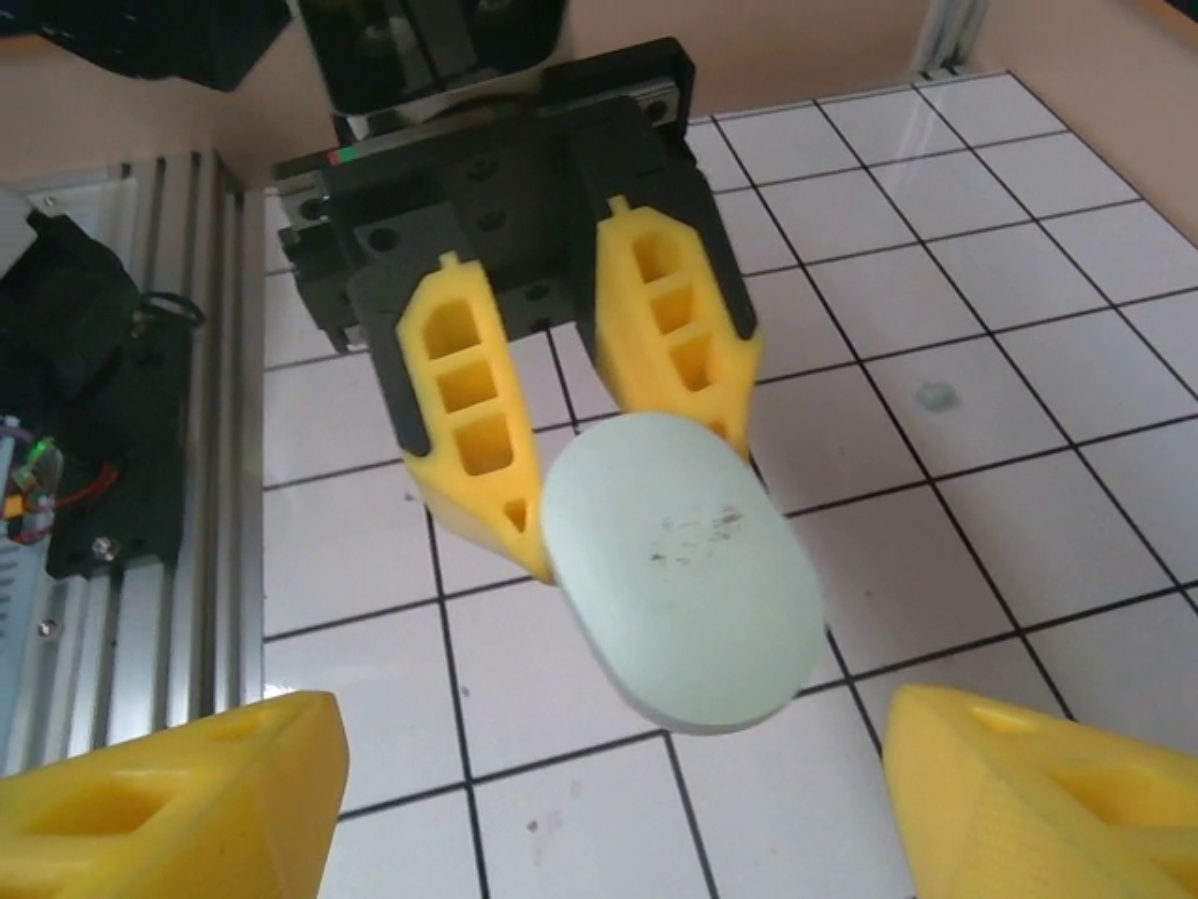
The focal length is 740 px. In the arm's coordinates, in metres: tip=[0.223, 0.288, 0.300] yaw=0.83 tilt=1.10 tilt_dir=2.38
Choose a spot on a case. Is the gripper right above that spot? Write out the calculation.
Case: pixel (682, 572)
Going straight down, the gripper lands: below the picture
Error right in the picture ~ 0.012 m
Error up in the picture ~ 0.030 m
Picture right, in the arm's axes = (cos(yaw), sin(yaw)) = (cos(0.83), sin(0.83)) = (0.675, 0.738)
Picture up, in the arm's axes = (-sin(yaw), cos(yaw)) = (-0.738, 0.675)
Move = error right * picture right + error up * picture up = 0.012 * (0.675, 0.738) + 0.030 * (-0.738, 0.675) = (-0.014, 0.029) m
New position = tip + move = (0.223, 0.288) + (-0.014, 0.029) = (0.209, 0.317) m
Length of the move = sqrt((-0.014)**2 + 0.029**2) = 0.032 m
Lined up (within 0.02 m)? 0.032 >= 0.02, so no
